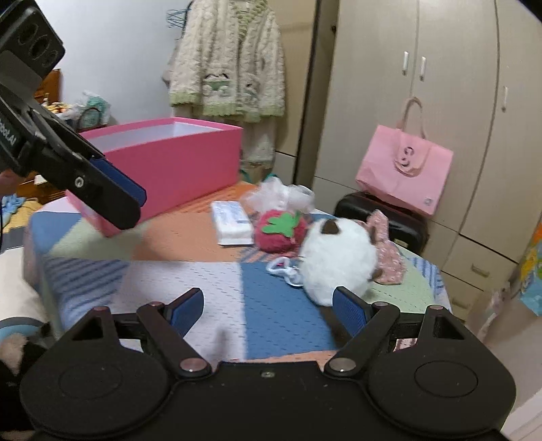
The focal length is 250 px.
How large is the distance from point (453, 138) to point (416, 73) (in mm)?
281

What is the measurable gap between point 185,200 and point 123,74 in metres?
1.309

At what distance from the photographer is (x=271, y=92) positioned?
3.392ft

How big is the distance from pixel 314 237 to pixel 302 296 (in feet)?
0.188

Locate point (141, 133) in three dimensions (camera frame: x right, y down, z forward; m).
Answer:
(-0.259, -0.212, 0.447)

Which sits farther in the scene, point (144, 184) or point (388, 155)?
point (388, 155)

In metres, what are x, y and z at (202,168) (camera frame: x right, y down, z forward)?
(-0.102, -0.106, 0.383)

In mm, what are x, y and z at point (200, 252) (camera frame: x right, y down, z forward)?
(-75, 19, 279)

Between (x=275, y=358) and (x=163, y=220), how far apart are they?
0.796 ft

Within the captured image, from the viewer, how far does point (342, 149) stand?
98.6 cm

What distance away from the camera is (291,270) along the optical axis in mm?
240

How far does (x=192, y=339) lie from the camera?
0.179 m

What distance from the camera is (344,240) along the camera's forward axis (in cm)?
20.8

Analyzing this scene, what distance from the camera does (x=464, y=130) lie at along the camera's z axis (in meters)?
0.650

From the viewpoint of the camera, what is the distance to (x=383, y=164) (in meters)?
0.802

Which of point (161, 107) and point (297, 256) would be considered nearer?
point (297, 256)

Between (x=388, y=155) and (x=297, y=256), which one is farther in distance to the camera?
(x=388, y=155)

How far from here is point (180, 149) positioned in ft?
1.067

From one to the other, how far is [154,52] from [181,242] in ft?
4.887

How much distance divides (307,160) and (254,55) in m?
0.582

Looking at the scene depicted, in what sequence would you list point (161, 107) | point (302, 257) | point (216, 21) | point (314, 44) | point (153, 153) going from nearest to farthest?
point (302, 257)
point (153, 153)
point (314, 44)
point (216, 21)
point (161, 107)

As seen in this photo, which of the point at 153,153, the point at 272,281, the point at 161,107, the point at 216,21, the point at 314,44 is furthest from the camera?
the point at 161,107

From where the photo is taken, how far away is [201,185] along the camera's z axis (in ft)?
1.303
